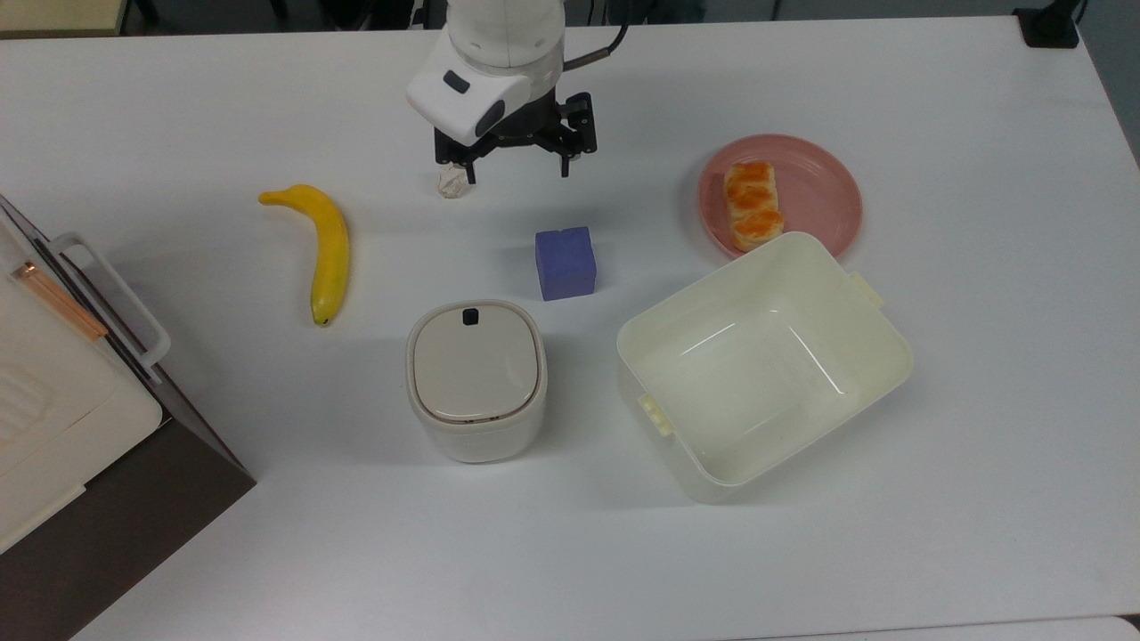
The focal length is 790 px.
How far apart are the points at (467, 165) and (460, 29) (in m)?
0.199
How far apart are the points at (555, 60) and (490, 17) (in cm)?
8.3
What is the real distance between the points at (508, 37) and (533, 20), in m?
0.022
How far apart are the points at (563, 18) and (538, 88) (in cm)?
5.5
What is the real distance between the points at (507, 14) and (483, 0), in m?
0.019
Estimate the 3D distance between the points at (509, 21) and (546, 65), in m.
0.065
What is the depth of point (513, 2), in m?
0.519
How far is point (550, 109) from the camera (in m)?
0.671
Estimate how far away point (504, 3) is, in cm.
51.9
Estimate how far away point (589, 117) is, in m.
0.701
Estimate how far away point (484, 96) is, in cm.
58.5
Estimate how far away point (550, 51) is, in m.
0.585
